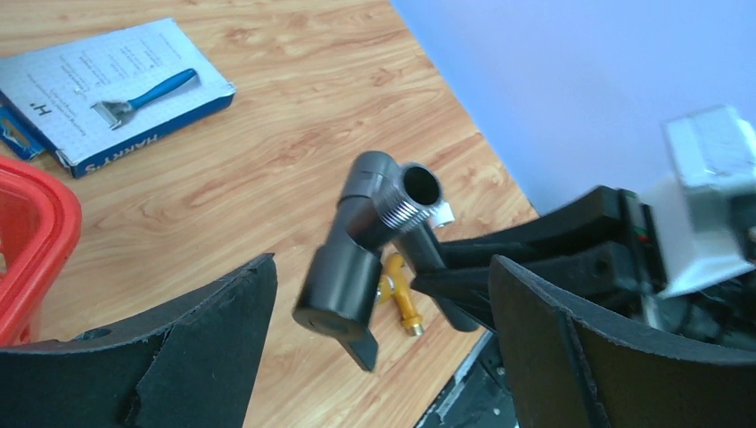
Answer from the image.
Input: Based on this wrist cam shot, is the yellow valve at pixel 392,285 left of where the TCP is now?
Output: no
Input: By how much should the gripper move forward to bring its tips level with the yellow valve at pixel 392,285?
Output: 15.6cm
